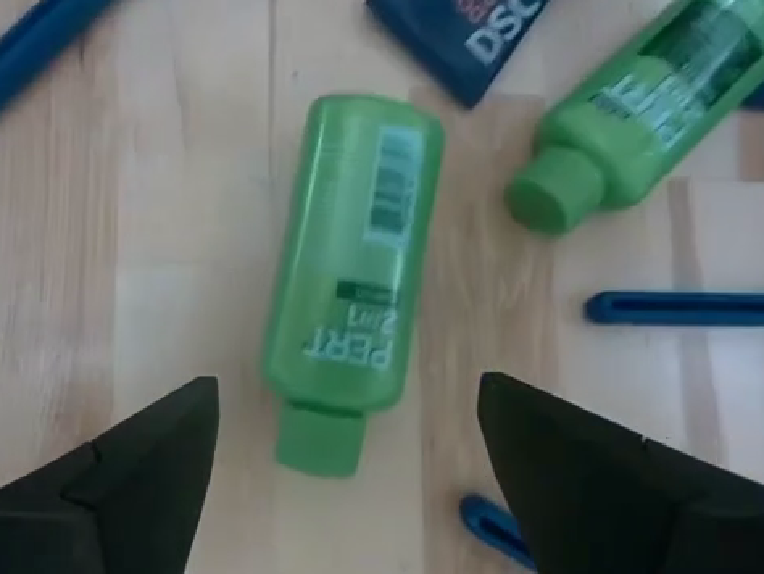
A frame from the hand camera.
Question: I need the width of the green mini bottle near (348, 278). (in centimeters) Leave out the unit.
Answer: 3.6

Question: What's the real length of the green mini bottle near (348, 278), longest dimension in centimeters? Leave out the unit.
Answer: 9.8

